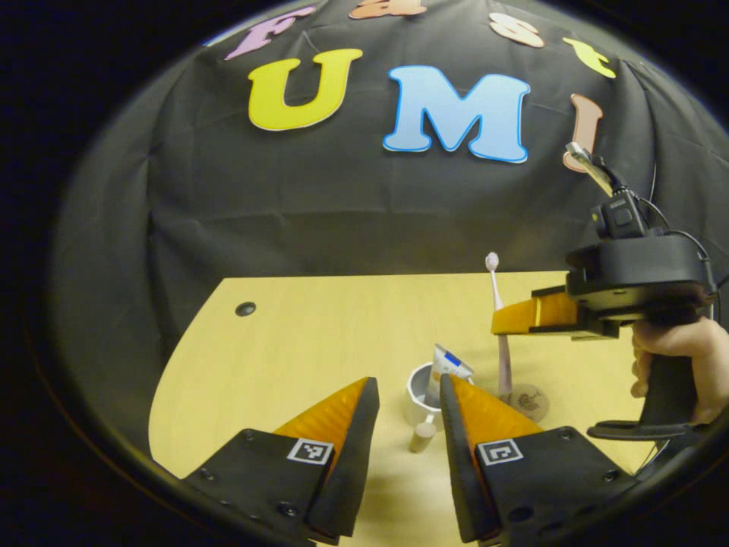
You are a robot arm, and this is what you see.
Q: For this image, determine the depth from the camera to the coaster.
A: 298 millimetres.
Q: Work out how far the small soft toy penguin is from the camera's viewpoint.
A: Can't see any small soft toy penguin.
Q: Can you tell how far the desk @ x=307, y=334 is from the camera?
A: 505 millimetres.
